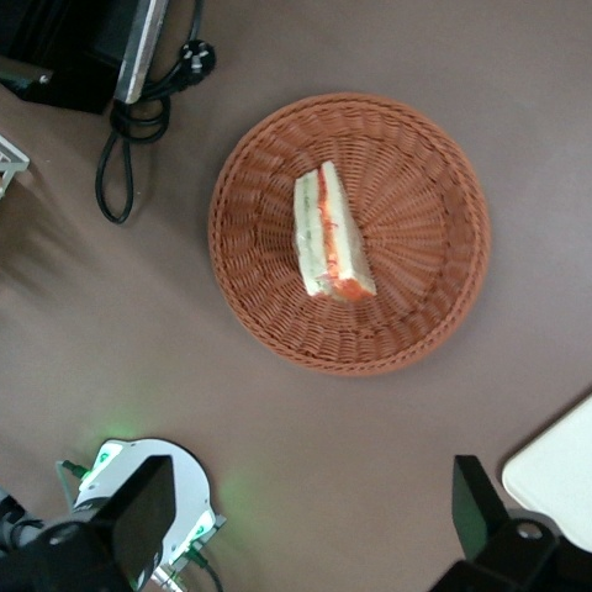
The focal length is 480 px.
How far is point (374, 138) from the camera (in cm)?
50.5
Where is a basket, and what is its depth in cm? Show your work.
Position in the image: (416, 197)
Endpoints: (209, 234), (489, 234)
Size in the image = 489 - 209 = 280 px
Real size ≈ 29.3 cm
Distance from the camera = focal length × real size / size in the image = 480 × 29.3 / 280 = 50.2 cm
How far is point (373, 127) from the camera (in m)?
0.486
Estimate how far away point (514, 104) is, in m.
0.490
